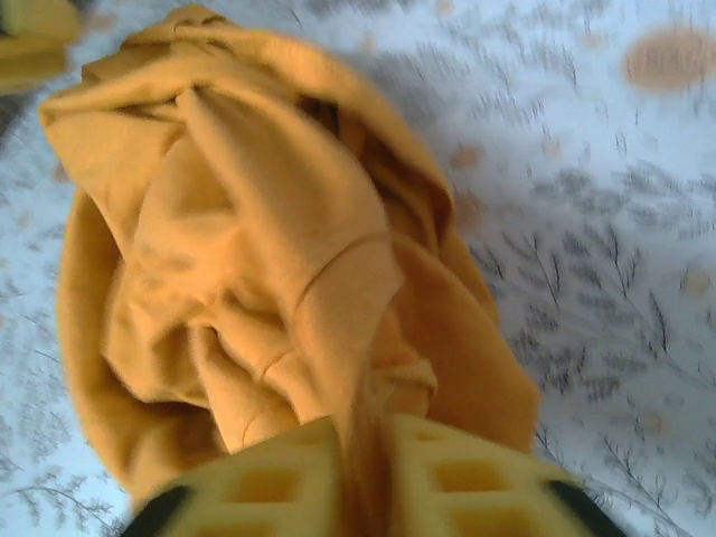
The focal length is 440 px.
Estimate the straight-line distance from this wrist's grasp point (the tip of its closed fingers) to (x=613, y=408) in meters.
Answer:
0.153

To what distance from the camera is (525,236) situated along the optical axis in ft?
0.774

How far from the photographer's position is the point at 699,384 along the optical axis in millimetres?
185

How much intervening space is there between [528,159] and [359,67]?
0.153 meters

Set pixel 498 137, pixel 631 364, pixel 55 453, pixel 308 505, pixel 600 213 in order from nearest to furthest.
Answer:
pixel 308 505 < pixel 631 364 < pixel 600 213 < pixel 498 137 < pixel 55 453

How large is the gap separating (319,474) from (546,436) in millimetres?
168

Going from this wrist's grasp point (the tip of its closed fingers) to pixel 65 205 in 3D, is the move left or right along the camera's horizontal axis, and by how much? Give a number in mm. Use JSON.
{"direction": "left", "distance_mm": 283}

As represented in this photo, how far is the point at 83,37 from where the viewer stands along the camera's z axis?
0.520 metres

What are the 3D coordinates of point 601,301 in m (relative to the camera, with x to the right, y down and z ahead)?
(0.117, 0.016, 0.211)

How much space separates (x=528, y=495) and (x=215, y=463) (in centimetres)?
4.8

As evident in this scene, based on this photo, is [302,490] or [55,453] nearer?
[302,490]

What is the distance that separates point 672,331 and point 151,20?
1.797 feet

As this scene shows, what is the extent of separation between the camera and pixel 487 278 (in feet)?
0.773

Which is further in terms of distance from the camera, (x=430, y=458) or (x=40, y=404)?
(x=40, y=404)

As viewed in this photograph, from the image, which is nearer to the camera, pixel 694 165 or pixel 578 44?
pixel 694 165

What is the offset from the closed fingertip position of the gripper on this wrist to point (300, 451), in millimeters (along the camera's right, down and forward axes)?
(-12, -4, -19)

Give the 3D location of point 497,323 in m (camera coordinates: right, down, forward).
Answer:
(0.070, 0.029, 0.225)

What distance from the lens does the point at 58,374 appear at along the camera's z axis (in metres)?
0.335

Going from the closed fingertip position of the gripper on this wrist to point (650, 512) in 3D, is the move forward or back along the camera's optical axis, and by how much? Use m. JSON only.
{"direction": "forward", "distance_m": 0.083}

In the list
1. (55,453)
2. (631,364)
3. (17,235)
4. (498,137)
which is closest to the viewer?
(631,364)

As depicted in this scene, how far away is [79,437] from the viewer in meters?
0.305

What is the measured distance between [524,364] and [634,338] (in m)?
0.051

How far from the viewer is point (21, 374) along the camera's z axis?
0.352 meters

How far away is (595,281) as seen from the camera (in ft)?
0.704

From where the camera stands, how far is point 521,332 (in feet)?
0.720

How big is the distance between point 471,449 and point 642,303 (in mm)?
174

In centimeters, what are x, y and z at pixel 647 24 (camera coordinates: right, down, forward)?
(16.7, -14.2, 25.2)
